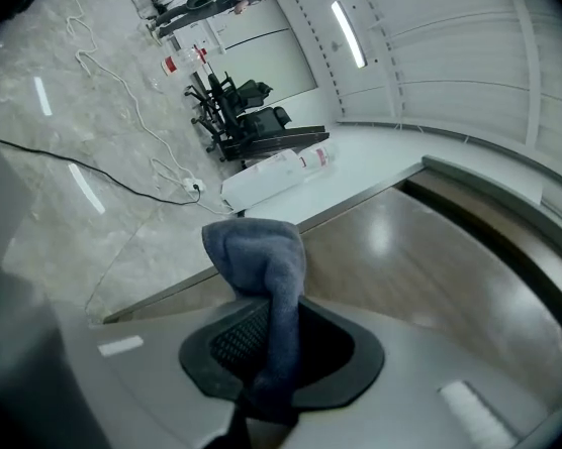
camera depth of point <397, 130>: 165.4 centimeters.
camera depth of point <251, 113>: 177.5 centimeters.
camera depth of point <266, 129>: 189.3 centimeters.
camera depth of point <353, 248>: 12.5 centimeters.
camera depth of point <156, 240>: 51.5 centimeters.
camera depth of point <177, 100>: 114.9 centimeters.
